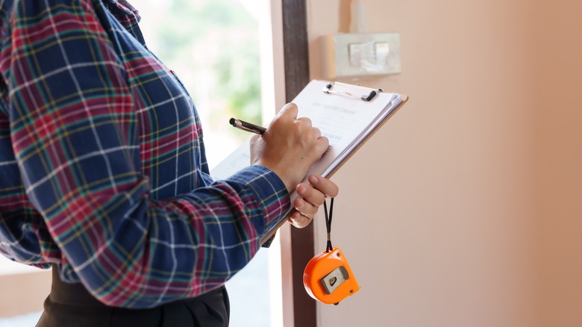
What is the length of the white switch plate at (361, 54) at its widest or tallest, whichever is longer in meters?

0.13 meters

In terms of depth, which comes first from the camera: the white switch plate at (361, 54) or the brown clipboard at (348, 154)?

The brown clipboard

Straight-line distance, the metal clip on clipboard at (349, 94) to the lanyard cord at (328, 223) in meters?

0.19 meters

